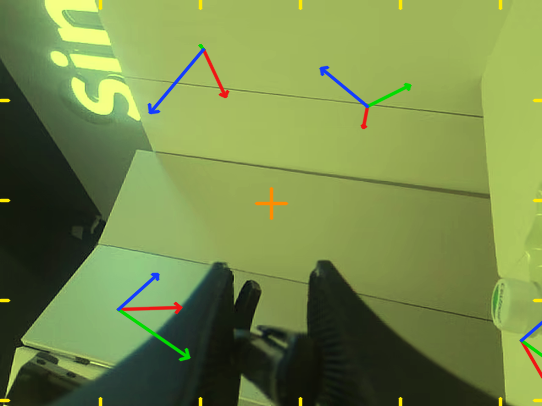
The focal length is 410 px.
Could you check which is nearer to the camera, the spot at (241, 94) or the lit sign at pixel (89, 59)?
The spot at (241, 94).

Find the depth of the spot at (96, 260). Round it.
1.5 m.

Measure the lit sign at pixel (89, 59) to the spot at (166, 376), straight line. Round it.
2.6 m.

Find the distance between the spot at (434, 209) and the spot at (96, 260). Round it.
1.2 m.

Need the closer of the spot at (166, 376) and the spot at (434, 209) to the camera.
The spot at (166, 376).

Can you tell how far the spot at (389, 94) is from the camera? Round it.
1.2 m.

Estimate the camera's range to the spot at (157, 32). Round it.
1.3 m.

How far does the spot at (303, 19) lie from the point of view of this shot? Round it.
1.1 m.

